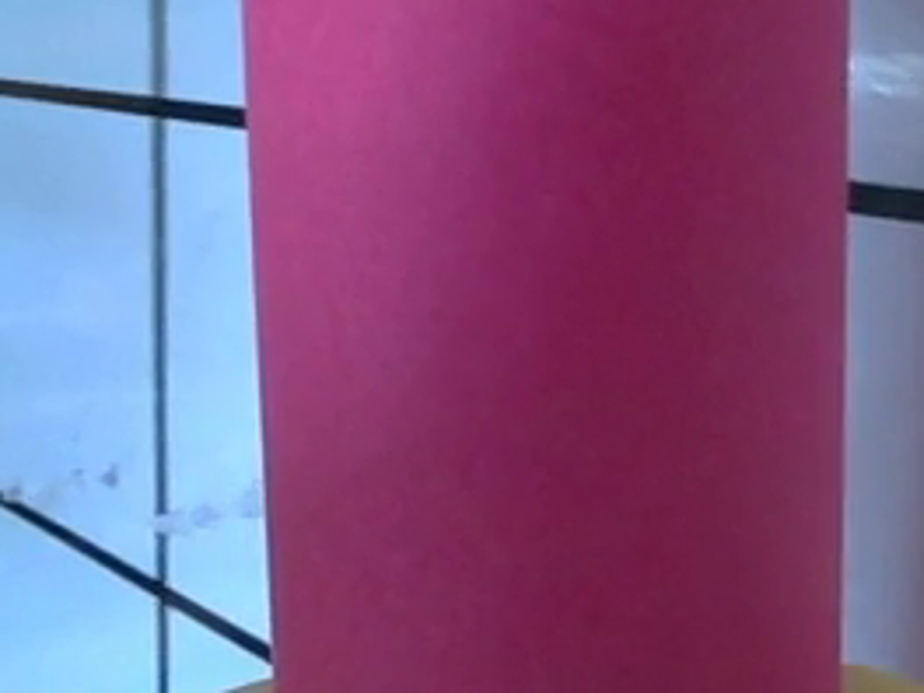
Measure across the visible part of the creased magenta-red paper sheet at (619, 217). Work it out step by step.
Actual span ≈ 2.4 cm
Edge pixels: (257, 217), (841, 217)
Apparent span = 841 − 257 = 584 px
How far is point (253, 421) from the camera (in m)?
0.258
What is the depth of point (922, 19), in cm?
15.7
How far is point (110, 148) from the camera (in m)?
0.286
